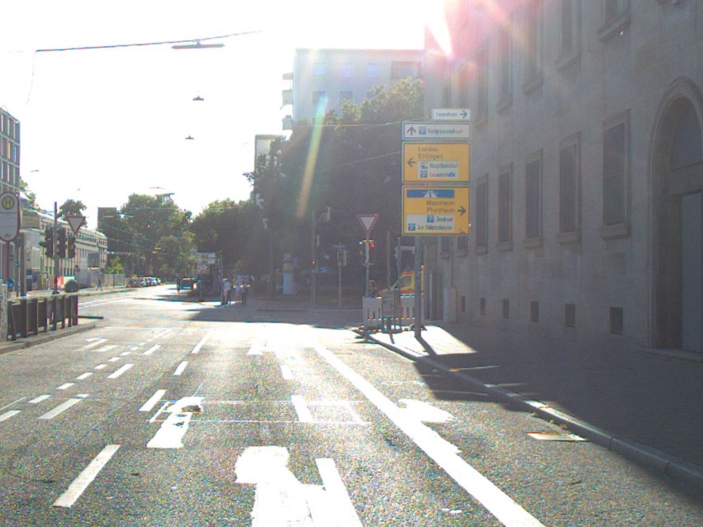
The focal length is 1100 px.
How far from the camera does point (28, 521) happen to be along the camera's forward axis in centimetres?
688

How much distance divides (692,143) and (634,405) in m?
8.13

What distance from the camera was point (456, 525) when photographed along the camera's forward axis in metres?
7.07

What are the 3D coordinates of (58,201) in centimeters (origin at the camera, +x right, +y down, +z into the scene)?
(-1142, -231, 4223)

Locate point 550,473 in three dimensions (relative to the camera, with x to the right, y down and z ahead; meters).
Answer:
(1.66, 1.68, 9.25)

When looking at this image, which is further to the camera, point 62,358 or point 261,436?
point 62,358

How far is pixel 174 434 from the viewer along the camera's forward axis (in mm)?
11023

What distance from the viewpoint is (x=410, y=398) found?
15092 millimetres

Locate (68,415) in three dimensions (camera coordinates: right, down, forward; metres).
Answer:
(-3.24, 1.66, 12.34)

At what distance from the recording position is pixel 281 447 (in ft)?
34.0

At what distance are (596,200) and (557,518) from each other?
18.2 m

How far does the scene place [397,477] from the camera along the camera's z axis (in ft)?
28.9

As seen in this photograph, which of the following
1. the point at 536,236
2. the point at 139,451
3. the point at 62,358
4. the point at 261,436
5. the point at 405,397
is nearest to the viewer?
the point at 139,451

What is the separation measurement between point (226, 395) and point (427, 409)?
9.82ft

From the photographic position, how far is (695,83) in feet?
63.3

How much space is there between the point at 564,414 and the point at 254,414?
3670 millimetres

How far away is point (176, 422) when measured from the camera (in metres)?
12.0

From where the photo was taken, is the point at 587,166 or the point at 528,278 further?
the point at 528,278

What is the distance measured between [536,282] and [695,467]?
20.7m

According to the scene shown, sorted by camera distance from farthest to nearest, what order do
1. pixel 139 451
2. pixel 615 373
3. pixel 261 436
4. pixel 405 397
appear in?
pixel 615 373
pixel 405 397
pixel 261 436
pixel 139 451

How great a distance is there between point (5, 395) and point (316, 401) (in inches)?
164

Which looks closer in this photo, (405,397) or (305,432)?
(305,432)

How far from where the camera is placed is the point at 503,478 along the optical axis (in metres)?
8.89
